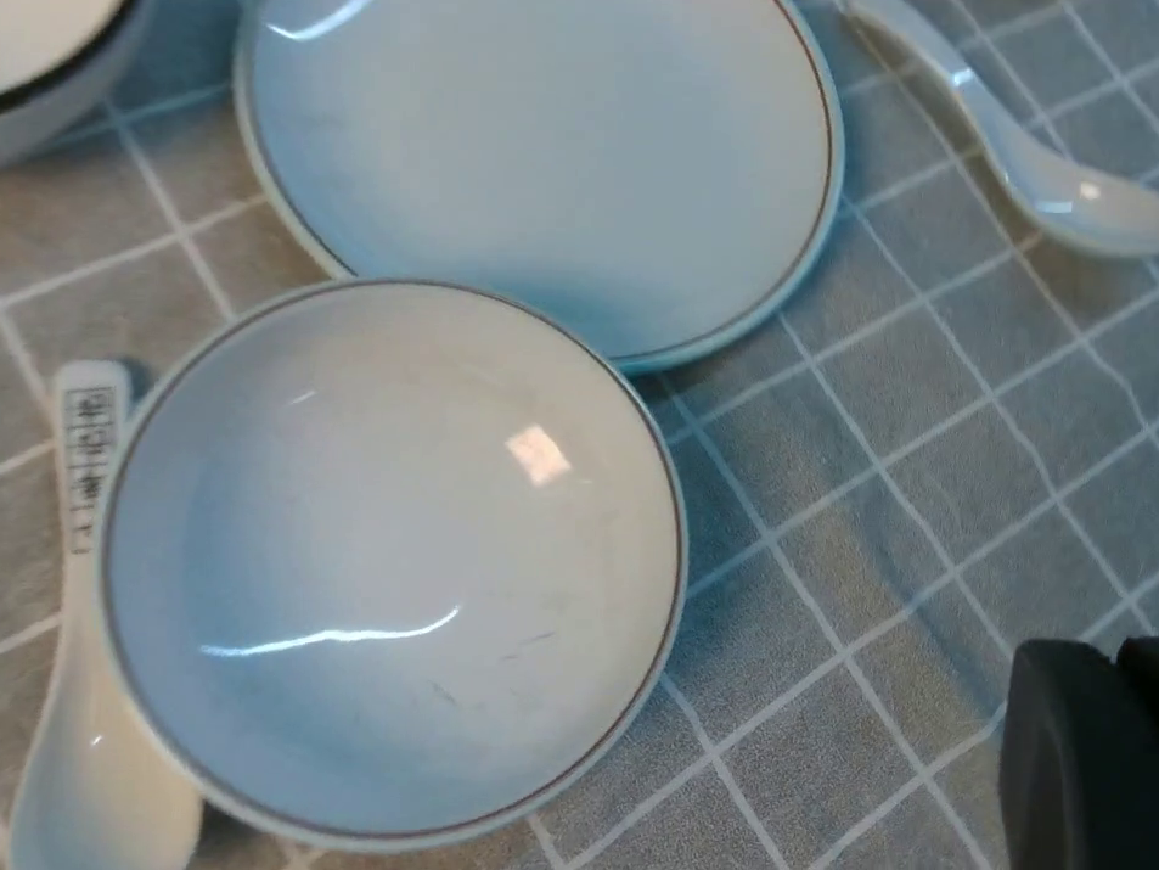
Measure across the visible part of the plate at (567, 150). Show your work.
Real size: about 17.6 cm
Edge pixels: (263, 183), (840, 183)
Apparent size = 840 - 263 = 577 px
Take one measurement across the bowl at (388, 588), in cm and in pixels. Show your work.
Real size: about 14.1 cm
Edge pixels: (102, 540), (683, 593)
Apparent size = sqrt((683 - 102)^2 + (593 - 540)^2) = 583 px
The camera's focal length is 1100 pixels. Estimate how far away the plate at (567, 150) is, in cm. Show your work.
Distance = focal length * real size / apparent size = 1100 * 17.6 / 577 = 33.6 cm
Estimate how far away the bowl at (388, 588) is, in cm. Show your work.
Distance = focal length * real size / apparent size = 1100 * 14.1 / 583 = 26.6 cm
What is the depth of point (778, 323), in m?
0.355
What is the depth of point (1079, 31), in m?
0.457
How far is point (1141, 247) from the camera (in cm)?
39.8
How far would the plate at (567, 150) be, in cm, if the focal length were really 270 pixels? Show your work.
Distance = focal length * real size / apparent size = 270 * 17.6 / 577 = 8.2 cm
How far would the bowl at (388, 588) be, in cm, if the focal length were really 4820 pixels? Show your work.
Distance = focal length * real size / apparent size = 4820 * 14.1 / 583 = 116.6 cm
